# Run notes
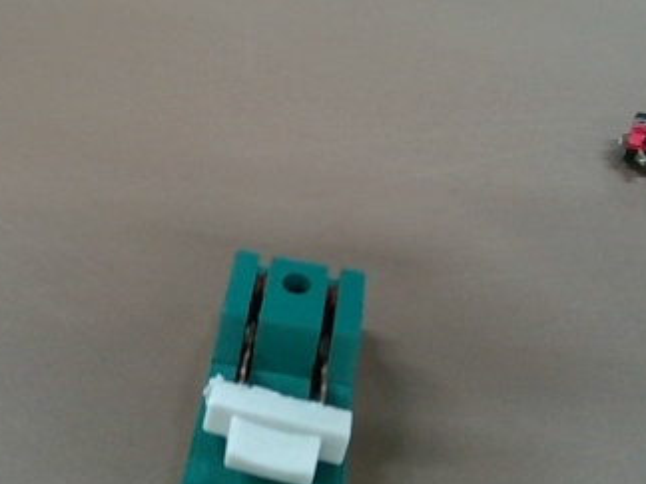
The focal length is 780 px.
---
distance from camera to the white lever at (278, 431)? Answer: The estimated depth of the white lever at (278, 431) from the camera is 19.5 centimeters.
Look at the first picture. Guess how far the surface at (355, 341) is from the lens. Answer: From the lens, the surface at (355, 341) is about 22.4 centimeters away.
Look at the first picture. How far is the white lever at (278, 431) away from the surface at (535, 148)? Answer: The segment joining the white lever at (278, 431) and the surface at (535, 148) has a length of 24.7 centimeters.
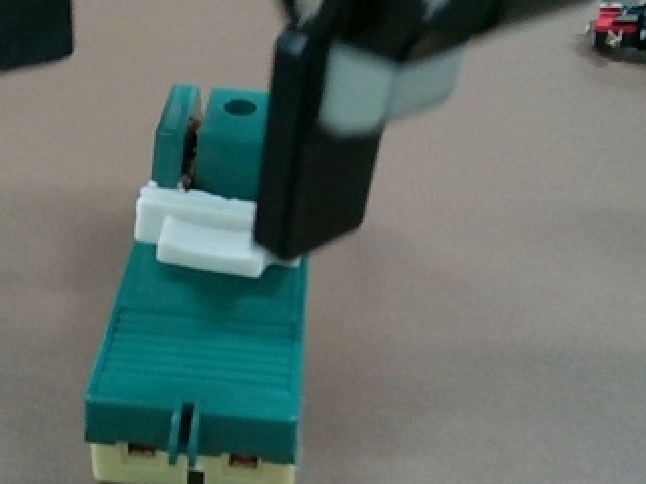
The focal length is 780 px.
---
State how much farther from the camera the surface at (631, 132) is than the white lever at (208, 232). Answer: Along the optical axis, the surface at (631, 132) lies beyond the white lever at (208, 232) by 15.3 centimeters.
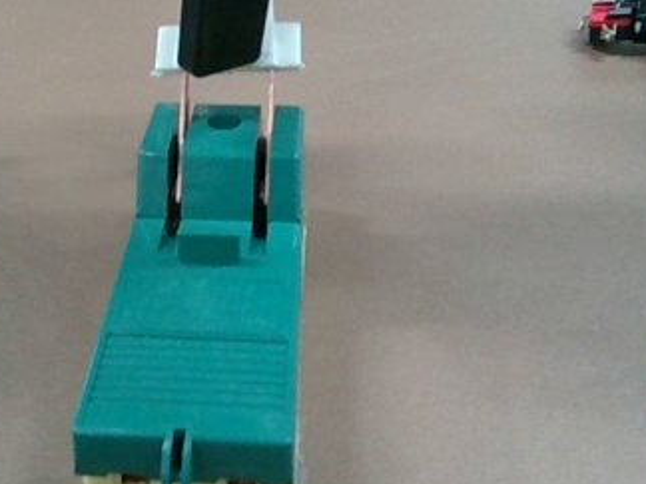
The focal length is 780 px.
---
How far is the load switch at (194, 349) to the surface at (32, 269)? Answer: The actual distance between the load switch at (194, 349) and the surface at (32, 269) is close to 9.0 centimeters.
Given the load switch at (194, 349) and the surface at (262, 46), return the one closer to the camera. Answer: Between the load switch at (194, 349) and the surface at (262, 46), the one closer to the camera is the load switch at (194, 349).
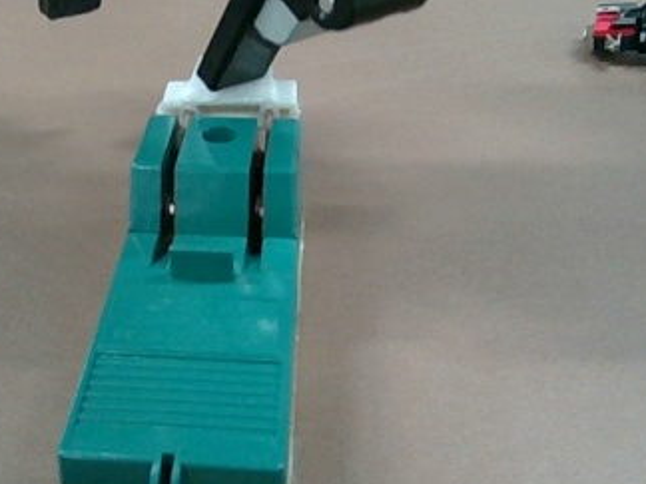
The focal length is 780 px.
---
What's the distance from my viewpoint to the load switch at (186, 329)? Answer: Looking through the camera, the load switch at (186, 329) is about 16.5 centimeters away.
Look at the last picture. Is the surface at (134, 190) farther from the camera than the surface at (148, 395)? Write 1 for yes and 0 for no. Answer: 1
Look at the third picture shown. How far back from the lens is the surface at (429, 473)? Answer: The surface at (429, 473) sits 17.5 centimeters from the camera.
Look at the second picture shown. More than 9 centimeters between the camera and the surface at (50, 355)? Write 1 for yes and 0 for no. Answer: 1
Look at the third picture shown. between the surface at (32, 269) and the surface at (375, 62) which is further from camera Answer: Comparing the surface at (32, 269) with the surface at (375, 62), the object at greater depth is the surface at (375, 62).
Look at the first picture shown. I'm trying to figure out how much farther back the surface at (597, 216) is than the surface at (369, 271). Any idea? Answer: Subtracting the depth of the surface at (369, 271) from that of the surface at (597, 216) gives 4.8 centimeters.
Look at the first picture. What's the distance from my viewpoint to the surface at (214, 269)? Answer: The surface at (214, 269) sits 30.0 centimeters from the camera.
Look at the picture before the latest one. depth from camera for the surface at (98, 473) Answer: Looking through the camera, the surface at (98, 473) is about 14.7 centimeters away.
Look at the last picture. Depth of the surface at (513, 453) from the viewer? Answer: Seen from the camera, the surface at (513, 453) lies at a depth of 18.2 centimeters.
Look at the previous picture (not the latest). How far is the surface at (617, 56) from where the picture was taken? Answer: Looking through the camera, the surface at (617, 56) is about 36.2 centimeters away.
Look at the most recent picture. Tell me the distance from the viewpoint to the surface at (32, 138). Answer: The z-distance from the camera to the surface at (32, 138) is 28.8 centimeters.
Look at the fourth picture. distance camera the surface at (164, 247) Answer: By my estimate, the surface at (164, 247) is 18.9 centimeters from the camera.
